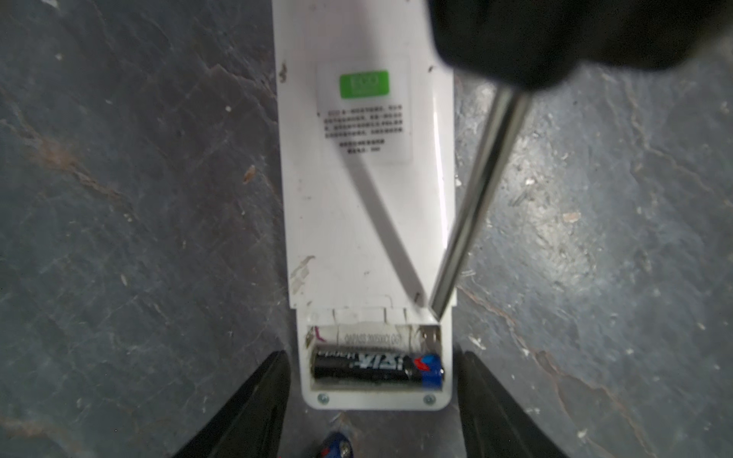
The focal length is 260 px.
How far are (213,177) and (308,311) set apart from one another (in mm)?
62

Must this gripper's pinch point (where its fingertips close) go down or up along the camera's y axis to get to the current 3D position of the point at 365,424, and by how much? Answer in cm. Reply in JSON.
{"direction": "down", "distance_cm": 2.5}

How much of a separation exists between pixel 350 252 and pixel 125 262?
0.10m

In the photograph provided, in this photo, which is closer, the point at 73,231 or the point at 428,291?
the point at 428,291

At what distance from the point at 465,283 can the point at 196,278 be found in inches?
4.20

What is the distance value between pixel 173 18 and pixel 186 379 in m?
0.14

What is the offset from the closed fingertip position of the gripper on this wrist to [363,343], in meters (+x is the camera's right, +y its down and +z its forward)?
(-0.002, -0.008, 0.003)

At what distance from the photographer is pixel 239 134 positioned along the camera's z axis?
0.10 meters

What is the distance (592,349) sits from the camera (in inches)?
3.76

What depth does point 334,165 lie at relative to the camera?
0.08m

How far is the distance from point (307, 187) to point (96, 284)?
103mm

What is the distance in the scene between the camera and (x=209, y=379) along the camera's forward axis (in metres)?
0.11

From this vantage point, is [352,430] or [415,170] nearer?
[415,170]

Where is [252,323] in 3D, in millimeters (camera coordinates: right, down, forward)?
(-48, 38, 103)

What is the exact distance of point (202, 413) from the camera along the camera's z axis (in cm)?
10.7

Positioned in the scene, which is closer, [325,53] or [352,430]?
[325,53]

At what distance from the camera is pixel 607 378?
0.10 metres

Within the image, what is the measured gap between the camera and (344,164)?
8.3 centimetres

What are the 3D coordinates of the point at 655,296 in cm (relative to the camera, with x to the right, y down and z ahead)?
(10.4, 2.6, 9.3)

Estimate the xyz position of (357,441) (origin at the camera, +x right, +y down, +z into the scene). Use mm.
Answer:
(-6, 83, 103)

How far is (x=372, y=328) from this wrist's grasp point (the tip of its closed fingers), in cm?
1.4

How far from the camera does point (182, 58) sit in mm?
98

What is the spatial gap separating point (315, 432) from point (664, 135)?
16.7 cm

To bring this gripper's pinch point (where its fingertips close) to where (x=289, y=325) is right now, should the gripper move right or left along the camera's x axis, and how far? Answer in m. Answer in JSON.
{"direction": "left", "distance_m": 0.032}

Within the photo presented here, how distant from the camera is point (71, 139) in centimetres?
10.3
